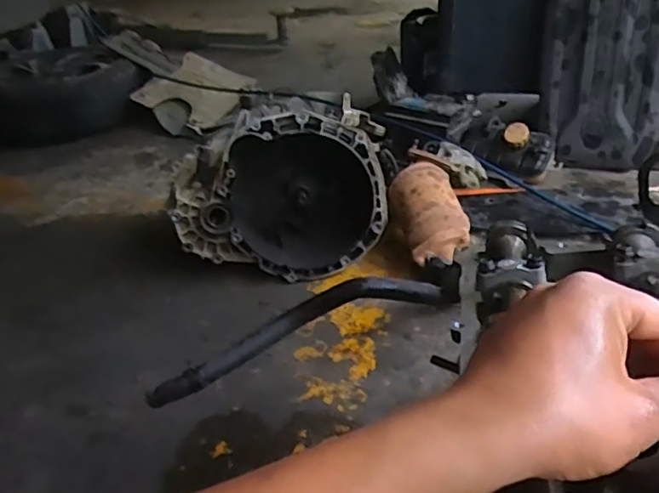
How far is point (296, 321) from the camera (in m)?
0.599
